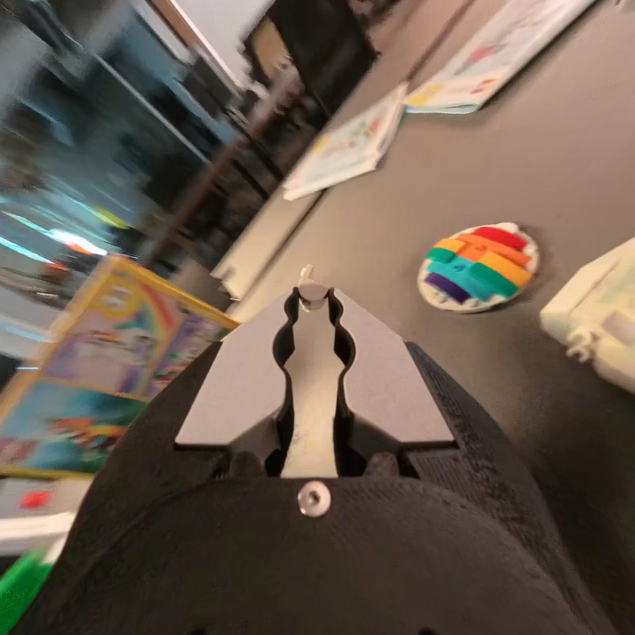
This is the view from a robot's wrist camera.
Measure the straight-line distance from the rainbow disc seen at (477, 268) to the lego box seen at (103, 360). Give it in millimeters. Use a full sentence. The rainbow disc seen at (477, 268) and the lego box seen at (103, 360) are 289 mm apart.
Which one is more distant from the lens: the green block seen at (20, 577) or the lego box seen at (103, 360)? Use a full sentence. Given the green block seen at (20, 577) and the lego box seen at (103, 360), the farther one from the lens is the lego box.
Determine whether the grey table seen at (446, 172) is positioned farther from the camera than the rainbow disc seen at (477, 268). yes
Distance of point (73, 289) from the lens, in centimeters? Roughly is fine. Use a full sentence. In this image, the depth of point (73, 289) is roughly 445 cm.
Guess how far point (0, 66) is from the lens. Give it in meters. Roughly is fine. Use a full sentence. Along the camera's viewing axis, point (0, 66) is 2.90 m out.
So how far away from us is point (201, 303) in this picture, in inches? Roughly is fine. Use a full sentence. The depth of point (201, 303) is 10 in.
